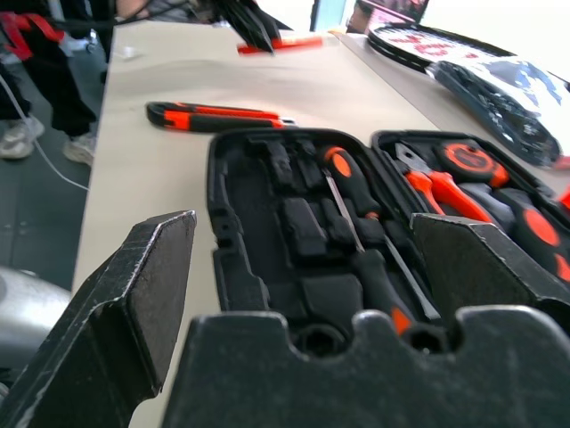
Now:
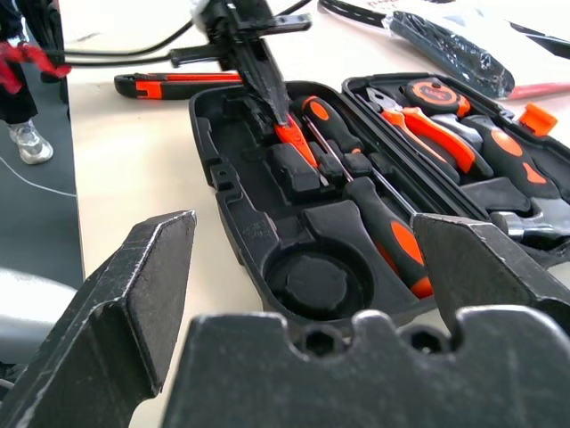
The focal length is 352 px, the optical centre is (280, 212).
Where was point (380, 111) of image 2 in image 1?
[406, 172]
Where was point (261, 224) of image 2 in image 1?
[252, 290]
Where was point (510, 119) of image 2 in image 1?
[548, 197]
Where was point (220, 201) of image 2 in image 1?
[215, 259]
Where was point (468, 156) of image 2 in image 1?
hidden
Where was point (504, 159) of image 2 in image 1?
[535, 246]
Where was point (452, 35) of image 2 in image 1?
[498, 93]
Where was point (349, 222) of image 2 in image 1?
[347, 301]
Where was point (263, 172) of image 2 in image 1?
[271, 225]
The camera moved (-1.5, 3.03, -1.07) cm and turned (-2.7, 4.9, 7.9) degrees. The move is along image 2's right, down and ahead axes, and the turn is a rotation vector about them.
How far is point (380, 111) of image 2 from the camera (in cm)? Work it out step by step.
In image 1: (406, 172)
Lens distortion: small
Without the rotation = (406, 172) rotated by (2.7, -4.9, -7.9) degrees = (366, 142)
Disparity in y = 142 - 111 = 31 px
Pixels from centre = 142 - 212 = -70 px
Depth = (focal length × move down - pixels from centre × move ahead) / disparity = (352 × 3.03 - (-70) × (-1.07)) / 31 = (1066.56 - 74.9) / 31 = 991.66 / 31 = 32.0 cm
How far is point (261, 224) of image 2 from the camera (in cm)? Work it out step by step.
In image 1: (252, 290)
Lens distortion: small
Without the rotation = (252, 290) rotated by (2.7, -4.9, -7.9) degrees = (232, 279)
Disparity in y = 279 - 224 = 55 px
Pixels from centre = 279 - 212 = 67 px
Depth = (focal length × move down - pixels from centre × move ahead) / disparity = (352 × 3.03 - 67 × (-1.07)) / 55 = (1066.56 - (-71.69)) / 55 = 1138.25 / 55 = 20.7 cm
